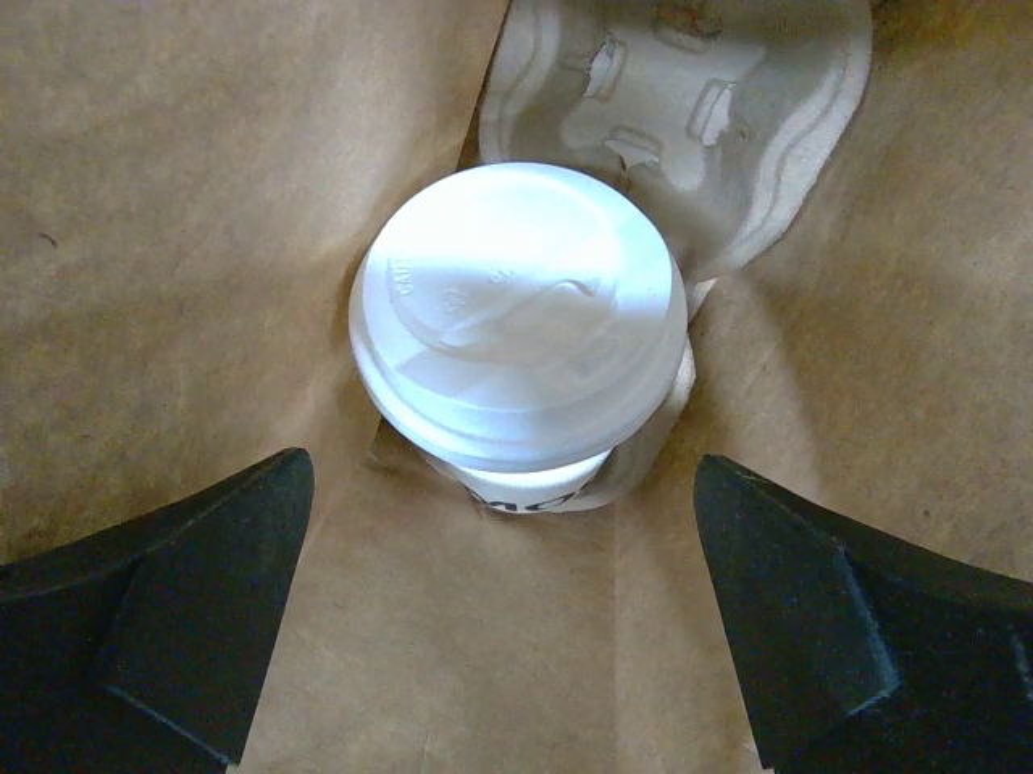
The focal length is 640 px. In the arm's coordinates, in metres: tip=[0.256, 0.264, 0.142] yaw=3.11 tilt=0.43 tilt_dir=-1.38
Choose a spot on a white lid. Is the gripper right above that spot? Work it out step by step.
White lid: at (518, 313)
Spot straight below the gripper: (500, 464)
Gap right in the picture ≈ 0.003 m
Gap up in the picture ≈ 0.031 m
Picture right, in the arm's axes = (cos(yaw), sin(yaw)) = (cos(3.11), sin(3.11)) = (-1.000, 0.032)
Picture up, in the arm's axes = (-sin(yaw), cos(yaw)) = (-0.032, -1.000)
Move = gap right × picture right + gap up × picture up = 0.003 × (-1.000, 0.032) + 0.031 × (-0.032, -1.000) = (-0.004, -0.031) m
Target = tip + move = (0.256, 0.264) + (-0.004, -0.031) = (0.252, 0.233) m
Distance to move = √((-0.004)² + (-0.031)²) = 0.031 m
Lined up (within 0.02 m)? 0.031 ≥ 0.02, so no
